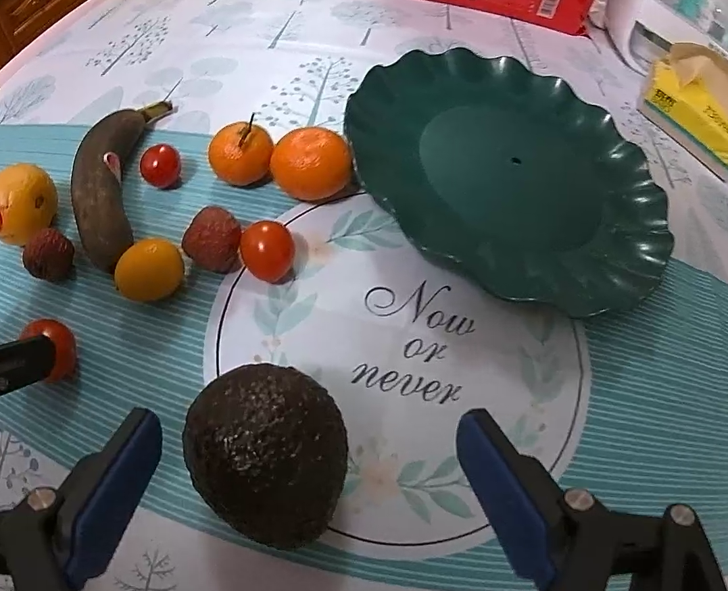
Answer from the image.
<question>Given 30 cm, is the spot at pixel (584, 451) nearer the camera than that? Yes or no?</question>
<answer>yes</answer>
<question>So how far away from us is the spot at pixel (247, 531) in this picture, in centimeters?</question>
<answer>I'd estimate 12.3 cm.</answer>
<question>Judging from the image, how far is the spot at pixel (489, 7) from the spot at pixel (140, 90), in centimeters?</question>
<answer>It's about 41.8 cm.</answer>
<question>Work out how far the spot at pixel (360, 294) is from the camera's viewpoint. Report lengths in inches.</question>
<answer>Close to 8.4 in.</answer>
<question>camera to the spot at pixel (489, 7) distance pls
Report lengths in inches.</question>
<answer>I'd say 16.2 in.</answer>
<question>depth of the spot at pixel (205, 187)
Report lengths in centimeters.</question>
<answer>That's 23.8 cm.</answer>
